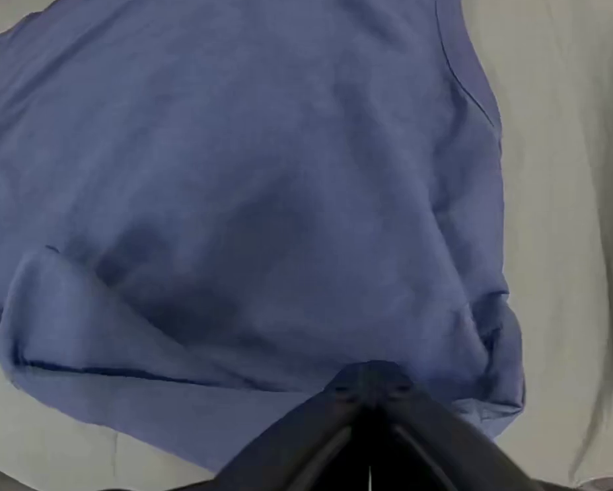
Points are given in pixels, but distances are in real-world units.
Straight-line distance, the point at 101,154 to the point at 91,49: 12.9 centimeters.
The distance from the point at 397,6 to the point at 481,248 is 17.9 centimeters.
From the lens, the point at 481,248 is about 15.6 centimeters away.
